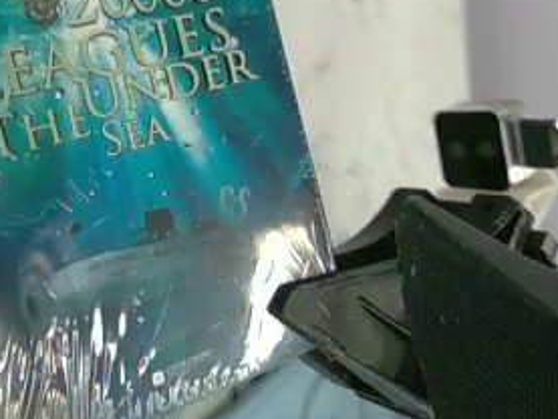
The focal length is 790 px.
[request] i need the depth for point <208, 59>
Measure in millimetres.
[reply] 298 millimetres
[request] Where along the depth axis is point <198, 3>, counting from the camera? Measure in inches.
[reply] 11.6 inches
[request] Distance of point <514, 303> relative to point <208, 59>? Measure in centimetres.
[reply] 21.1 centimetres
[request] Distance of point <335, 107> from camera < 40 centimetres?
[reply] nope
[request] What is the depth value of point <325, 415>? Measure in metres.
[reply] 0.577 metres
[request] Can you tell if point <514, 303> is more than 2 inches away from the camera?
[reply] yep
